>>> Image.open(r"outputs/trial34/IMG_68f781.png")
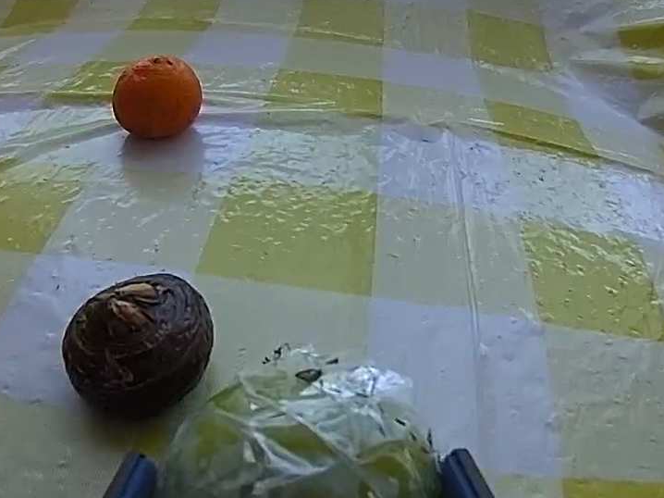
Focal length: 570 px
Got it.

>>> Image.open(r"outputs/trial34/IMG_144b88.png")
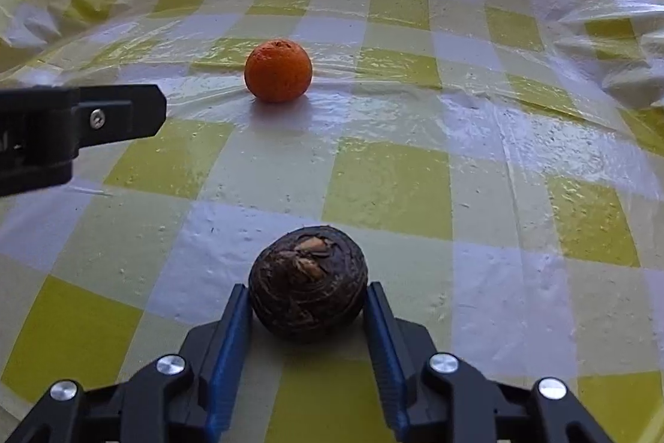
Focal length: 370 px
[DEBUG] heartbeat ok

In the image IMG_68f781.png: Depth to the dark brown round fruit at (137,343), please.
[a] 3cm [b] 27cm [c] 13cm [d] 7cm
c

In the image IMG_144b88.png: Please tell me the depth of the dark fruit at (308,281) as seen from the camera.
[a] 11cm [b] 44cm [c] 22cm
a

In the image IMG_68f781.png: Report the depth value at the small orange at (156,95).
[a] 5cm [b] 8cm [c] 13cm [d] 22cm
d

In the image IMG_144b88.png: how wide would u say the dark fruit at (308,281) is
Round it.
4cm

